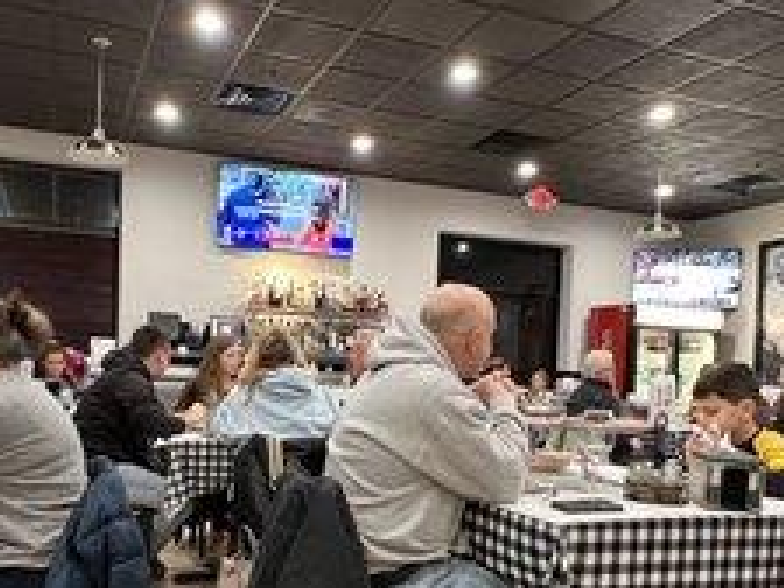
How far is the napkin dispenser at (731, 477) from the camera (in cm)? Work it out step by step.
Edge pixels: (690, 479), (764, 479)
Physical size ≈ 20.7 cm
Size in the image = 764 - 690 = 74 px
Focal length ≈ 830 px
Depth = focal length · physical size / size in the image = 830 · 20.7 / 74 = 232.2 cm
